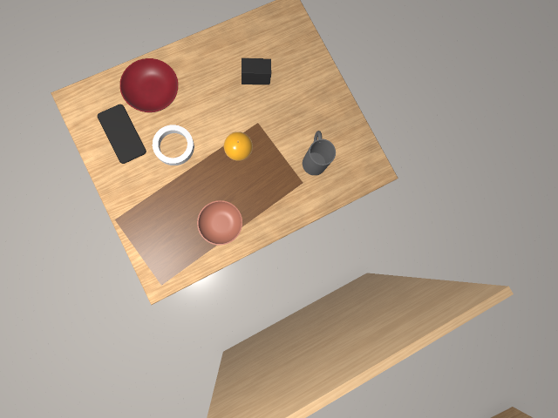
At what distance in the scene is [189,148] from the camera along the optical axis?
100.1 cm

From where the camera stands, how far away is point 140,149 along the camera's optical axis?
100.5 cm

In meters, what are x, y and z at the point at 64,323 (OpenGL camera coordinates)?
(-0.956, -0.510, -1.681)

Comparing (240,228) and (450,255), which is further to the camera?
(450,255)

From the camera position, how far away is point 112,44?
187.7 centimetres

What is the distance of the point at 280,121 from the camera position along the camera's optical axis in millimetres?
1059

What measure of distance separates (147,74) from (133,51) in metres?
1.009

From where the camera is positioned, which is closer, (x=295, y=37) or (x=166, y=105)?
(x=166, y=105)

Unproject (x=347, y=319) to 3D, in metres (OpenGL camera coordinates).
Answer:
(0.223, -0.359, -1.230)

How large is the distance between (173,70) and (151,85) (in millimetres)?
78

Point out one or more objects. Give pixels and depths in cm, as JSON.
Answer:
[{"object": "mug", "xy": [319, 154], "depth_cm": 105.2}, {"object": "phone", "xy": [121, 133], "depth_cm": 100.7}, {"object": "box", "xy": [255, 71], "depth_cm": 100.2}, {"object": "bowl", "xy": [220, 222], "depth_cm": 100.1}]

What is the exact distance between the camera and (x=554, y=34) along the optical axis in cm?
211.1

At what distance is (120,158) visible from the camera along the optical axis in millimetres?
997

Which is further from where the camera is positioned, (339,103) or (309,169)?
(339,103)

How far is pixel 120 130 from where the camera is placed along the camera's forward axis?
100.8 centimetres

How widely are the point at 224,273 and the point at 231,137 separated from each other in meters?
0.944

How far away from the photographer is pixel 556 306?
1.893 m

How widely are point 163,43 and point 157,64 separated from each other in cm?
101.5
